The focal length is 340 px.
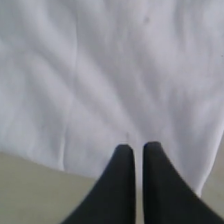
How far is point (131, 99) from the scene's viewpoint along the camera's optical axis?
8.84 inches

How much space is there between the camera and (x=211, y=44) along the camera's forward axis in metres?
0.206

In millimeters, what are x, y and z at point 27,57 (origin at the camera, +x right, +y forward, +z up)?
(-59, 242, 39)

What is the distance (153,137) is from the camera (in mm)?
222

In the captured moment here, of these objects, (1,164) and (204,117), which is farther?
(1,164)

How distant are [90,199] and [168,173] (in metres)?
0.023

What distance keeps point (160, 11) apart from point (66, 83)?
8.0 cm

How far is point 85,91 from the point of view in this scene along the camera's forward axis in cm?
23.2

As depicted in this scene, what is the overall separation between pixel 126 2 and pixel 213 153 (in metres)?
0.111

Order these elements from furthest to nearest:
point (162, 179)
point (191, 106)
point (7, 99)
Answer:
point (7, 99), point (191, 106), point (162, 179)

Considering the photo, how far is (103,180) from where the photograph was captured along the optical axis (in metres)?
0.094

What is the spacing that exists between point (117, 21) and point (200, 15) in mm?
54

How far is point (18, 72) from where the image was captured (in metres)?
0.245

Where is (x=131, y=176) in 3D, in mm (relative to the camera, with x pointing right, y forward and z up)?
(5, 95, -17)

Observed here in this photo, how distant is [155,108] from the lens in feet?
0.721

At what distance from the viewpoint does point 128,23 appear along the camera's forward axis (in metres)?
0.220

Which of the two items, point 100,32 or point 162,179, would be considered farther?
point 100,32

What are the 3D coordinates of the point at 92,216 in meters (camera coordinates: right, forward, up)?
(-0.004, 0.077, -0.022)

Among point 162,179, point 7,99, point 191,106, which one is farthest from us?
point 7,99

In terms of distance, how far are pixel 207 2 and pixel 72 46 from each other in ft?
0.308

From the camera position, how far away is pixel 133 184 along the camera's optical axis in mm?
93
